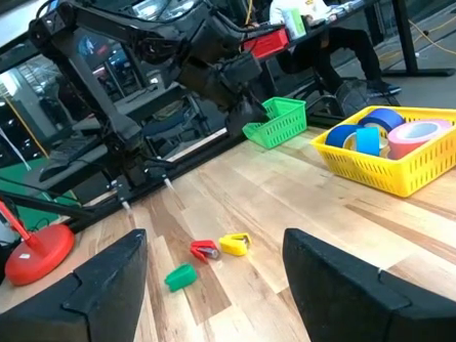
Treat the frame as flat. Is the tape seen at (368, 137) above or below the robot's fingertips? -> above
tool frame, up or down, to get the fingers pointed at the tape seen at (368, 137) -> down
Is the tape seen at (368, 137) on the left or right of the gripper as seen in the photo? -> right
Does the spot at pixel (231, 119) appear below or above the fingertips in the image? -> above
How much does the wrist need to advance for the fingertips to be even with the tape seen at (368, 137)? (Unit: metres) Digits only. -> 0.300
